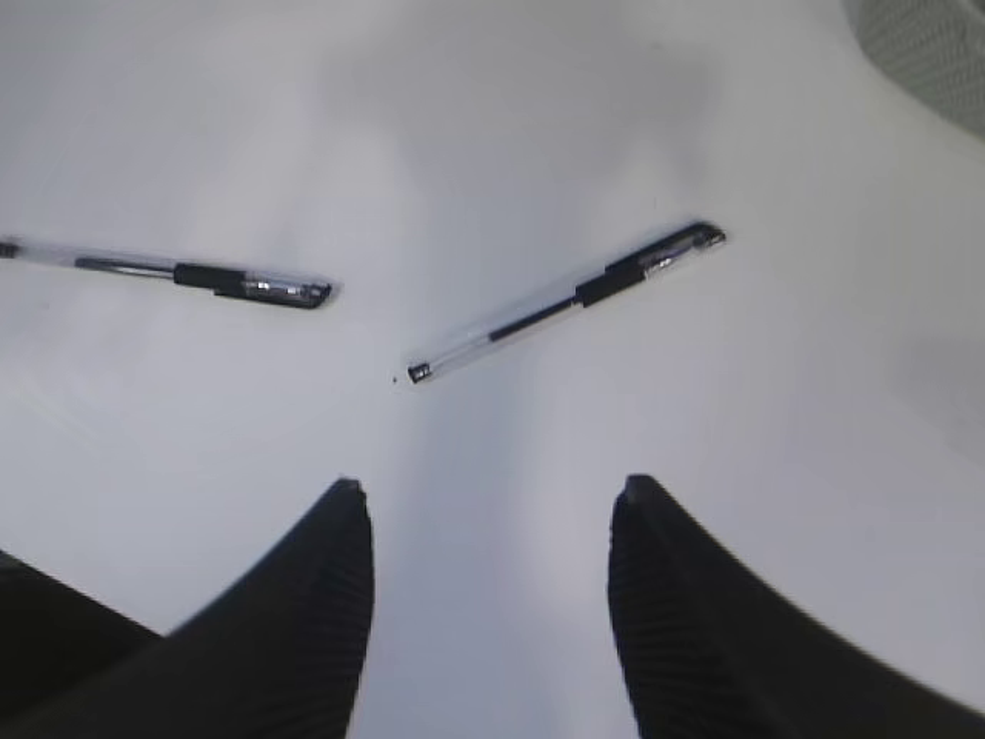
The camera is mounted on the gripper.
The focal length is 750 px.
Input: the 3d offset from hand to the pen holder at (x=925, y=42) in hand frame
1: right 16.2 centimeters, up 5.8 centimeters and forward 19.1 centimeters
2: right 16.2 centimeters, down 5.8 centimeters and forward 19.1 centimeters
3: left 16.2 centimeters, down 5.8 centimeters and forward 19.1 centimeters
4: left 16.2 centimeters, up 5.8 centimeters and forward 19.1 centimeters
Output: 1
